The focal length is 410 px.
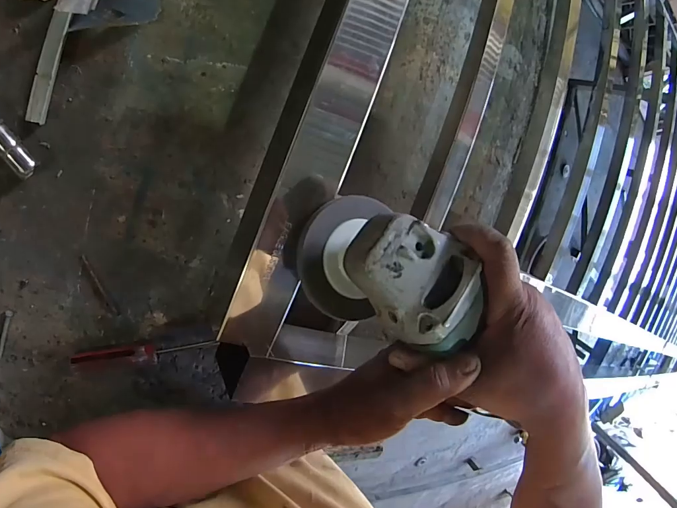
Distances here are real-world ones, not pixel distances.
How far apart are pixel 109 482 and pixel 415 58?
1.554ft

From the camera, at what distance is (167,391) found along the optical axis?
407 millimetres

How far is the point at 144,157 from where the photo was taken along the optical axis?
318 millimetres

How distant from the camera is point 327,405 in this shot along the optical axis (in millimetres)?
277

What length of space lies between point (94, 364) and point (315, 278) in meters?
0.258

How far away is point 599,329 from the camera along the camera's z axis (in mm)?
1155

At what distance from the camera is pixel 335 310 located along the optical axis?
31.0cm

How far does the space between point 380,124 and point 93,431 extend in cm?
38.1

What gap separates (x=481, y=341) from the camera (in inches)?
9.90

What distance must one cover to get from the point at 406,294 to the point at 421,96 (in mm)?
254

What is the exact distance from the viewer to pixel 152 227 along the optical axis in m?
0.343

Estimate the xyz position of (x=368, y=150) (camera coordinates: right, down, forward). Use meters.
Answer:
(0.032, -0.105, 0.406)

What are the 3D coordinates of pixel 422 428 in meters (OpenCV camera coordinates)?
(0.465, 0.896, 1.955)

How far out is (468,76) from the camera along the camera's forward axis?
1.167ft

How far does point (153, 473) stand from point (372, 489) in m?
2.016

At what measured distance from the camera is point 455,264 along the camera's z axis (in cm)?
25.6

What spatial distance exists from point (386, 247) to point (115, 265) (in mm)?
253

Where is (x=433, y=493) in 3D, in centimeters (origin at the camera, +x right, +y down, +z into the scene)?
(70.4, 157.5, 232.5)
